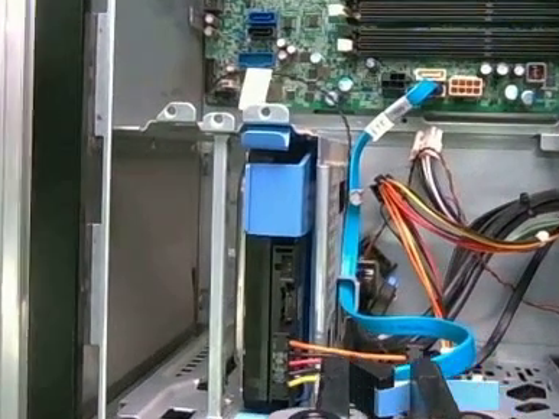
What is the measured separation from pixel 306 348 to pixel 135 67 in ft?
0.527

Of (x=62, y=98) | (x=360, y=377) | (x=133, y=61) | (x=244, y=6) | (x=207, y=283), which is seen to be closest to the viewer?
(x=360, y=377)

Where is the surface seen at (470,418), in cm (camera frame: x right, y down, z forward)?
(3.8, 4.2, 11.4)

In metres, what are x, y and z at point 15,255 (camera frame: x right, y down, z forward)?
(-0.185, 0.031, 0.424)

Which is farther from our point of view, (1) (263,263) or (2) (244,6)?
(2) (244,6)

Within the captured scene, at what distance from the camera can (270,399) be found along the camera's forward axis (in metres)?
0.222

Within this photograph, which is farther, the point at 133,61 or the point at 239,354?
the point at 133,61

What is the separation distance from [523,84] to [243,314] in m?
0.214

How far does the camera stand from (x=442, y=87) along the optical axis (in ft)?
1.055

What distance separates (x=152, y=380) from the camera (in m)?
0.271

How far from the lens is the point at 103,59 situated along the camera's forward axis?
8.36 inches

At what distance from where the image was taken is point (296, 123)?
14.12 inches

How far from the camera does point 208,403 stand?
8.99 inches

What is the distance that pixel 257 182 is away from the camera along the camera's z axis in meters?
0.213

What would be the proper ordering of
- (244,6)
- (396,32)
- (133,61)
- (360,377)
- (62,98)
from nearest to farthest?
(360,377), (62,98), (133,61), (396,32), (244,6)

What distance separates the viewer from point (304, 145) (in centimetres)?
21.8

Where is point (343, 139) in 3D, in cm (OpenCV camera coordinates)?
(4.0, -4.4, 35.2)

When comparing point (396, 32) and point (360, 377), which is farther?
point (396, 32)

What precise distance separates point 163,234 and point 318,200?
13.4cm

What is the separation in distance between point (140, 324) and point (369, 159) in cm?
16.3

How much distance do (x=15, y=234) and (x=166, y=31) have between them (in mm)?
201

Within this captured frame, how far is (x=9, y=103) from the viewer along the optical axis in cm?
41.6

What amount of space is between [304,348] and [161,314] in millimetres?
128
